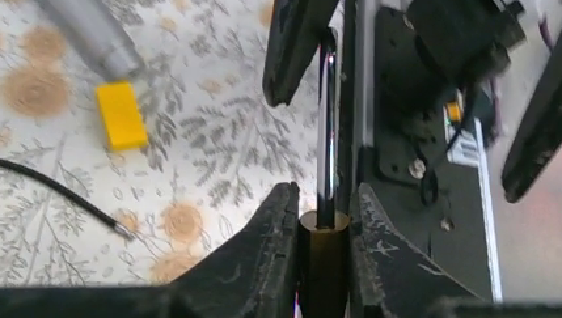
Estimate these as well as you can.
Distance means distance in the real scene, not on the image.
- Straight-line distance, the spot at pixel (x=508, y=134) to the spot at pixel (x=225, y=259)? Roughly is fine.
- 0.52 metres
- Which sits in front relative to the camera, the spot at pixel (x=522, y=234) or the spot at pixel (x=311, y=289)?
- the spot at pixel (x=311, y=289)
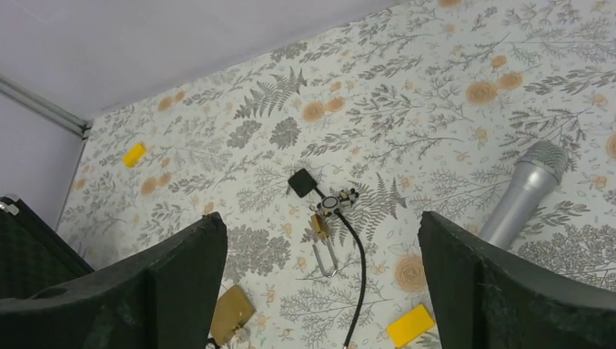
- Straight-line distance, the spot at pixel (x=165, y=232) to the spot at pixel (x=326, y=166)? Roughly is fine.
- 0.31 metres
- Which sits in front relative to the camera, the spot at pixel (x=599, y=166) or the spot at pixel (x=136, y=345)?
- the spot at pixel (x=136, y=345)
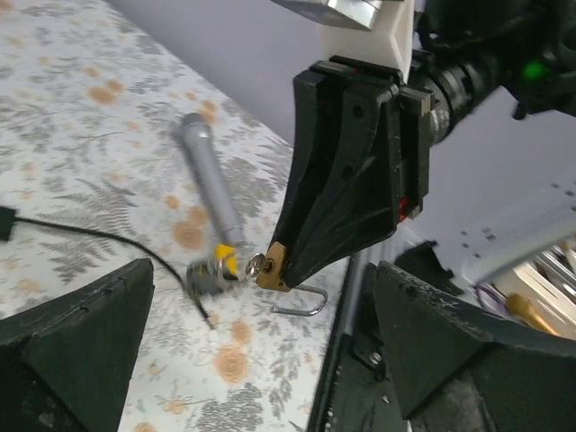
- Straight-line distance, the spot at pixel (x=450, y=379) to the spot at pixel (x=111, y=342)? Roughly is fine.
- 0.09 metres
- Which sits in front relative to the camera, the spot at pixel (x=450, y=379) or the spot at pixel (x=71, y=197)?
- the spot at pixel (x=450, y=379)
